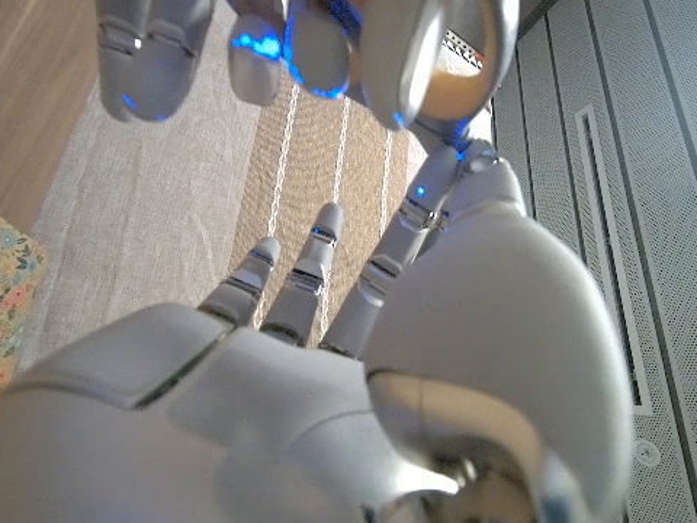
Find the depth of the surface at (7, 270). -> 36.0 centimeters
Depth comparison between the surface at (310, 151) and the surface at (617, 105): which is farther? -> the surface at (617, 105)
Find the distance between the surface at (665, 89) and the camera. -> 110.3 centimeters
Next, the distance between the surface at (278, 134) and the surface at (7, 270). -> 40.3 centimeters
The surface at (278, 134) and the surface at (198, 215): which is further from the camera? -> the surface at (278, 134)
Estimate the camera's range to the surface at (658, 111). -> 110.6 centimeters
